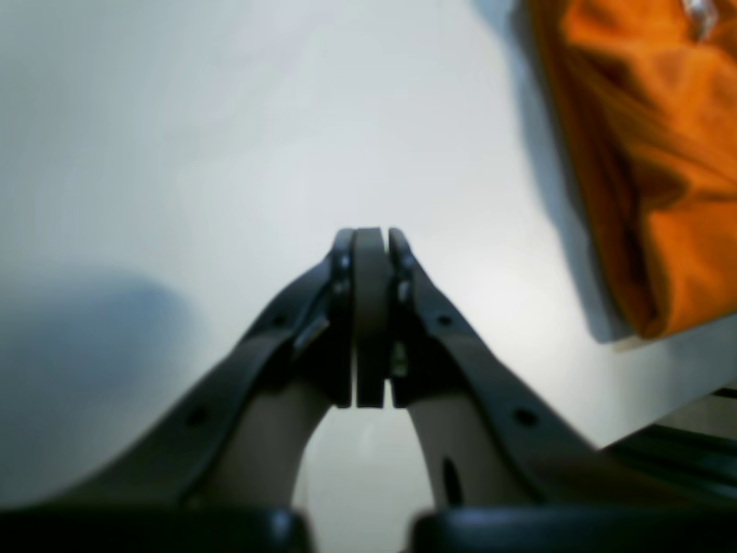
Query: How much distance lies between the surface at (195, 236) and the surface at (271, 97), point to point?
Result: They're about 73 mm apart.
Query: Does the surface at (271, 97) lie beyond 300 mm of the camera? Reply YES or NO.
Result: NO
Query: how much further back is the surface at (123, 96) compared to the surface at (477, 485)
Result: Depth difference is 103 mm.
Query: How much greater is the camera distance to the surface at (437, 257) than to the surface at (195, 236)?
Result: Approximately 36 mm.
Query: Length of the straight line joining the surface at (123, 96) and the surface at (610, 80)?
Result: Around 246 mm.
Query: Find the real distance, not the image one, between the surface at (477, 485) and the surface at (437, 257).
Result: Approximately 144 mm.
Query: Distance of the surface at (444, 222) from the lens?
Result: Around 206 mm.
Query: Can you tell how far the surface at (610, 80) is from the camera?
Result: 233 mm, roughly.
